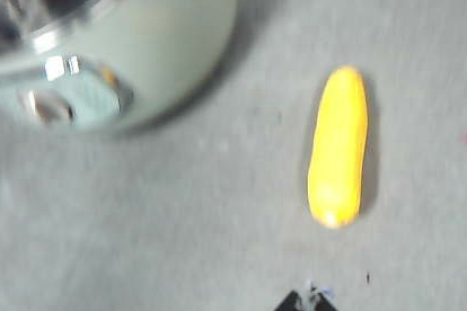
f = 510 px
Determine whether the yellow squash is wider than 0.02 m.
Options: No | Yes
Yes
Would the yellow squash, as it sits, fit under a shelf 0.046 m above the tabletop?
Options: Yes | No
Yes
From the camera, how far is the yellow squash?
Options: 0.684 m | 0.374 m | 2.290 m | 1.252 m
0.374 m
